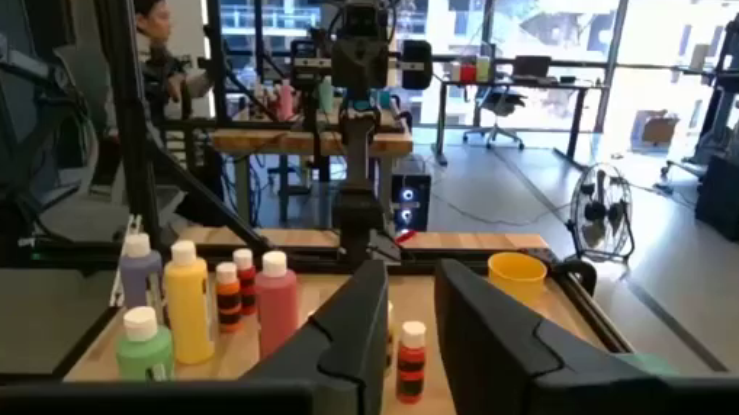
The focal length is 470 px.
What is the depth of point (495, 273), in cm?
66.1
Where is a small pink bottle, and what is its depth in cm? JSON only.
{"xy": [276, 280], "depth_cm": 54.7}
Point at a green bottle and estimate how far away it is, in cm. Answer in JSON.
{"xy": [143, 347], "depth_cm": 43.0}
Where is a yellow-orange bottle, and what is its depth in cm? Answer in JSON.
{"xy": [192, 314], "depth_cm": 58.4}
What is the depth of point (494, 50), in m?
4.142
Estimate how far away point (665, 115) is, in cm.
469.3
